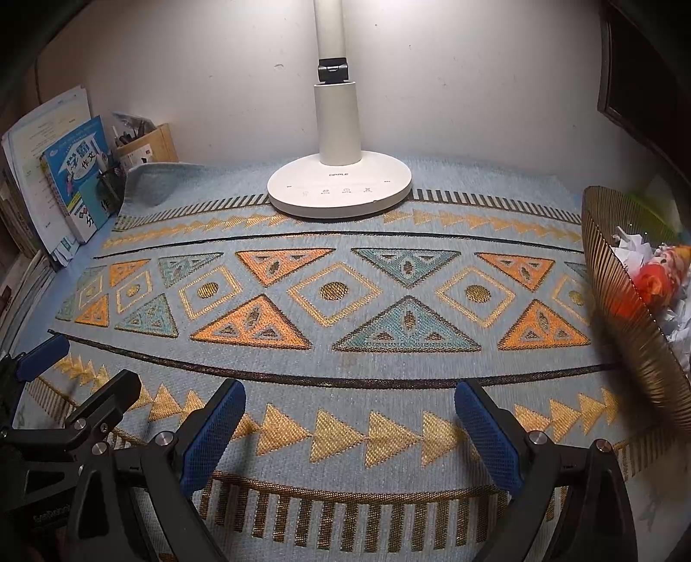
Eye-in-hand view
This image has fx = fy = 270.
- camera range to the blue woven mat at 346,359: 0.14 meters
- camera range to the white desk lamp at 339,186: 0.24 meters
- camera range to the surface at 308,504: 0.10 meters
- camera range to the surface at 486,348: 0.14 meters
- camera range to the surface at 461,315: 0.16 meters
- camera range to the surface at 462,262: 0.19 meters
